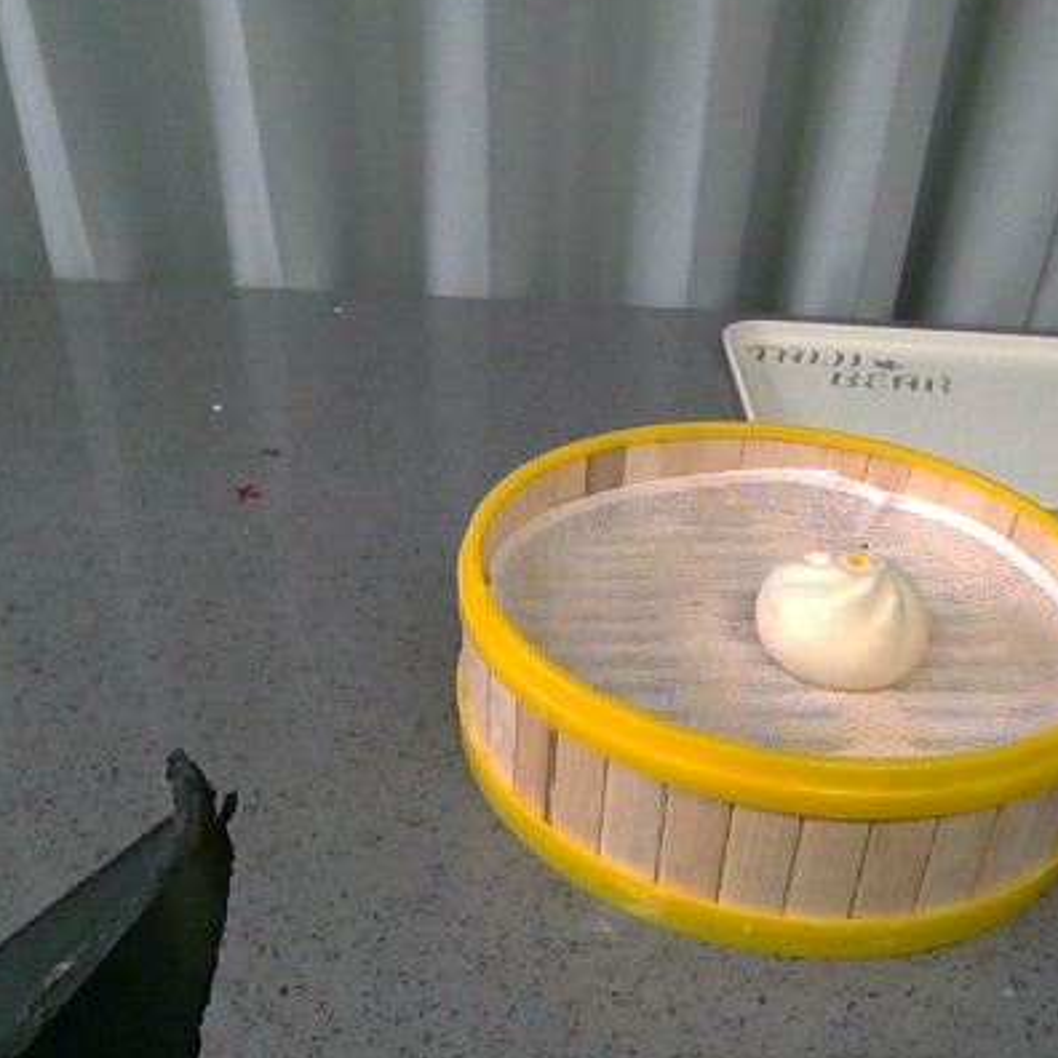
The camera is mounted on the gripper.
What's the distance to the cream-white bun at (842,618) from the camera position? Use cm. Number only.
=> 34.3
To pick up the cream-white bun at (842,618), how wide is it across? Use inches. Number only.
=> 2.2
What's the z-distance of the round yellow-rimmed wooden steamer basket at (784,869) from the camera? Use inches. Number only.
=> 11.0
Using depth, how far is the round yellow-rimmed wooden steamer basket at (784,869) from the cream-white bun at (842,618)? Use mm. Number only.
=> 97
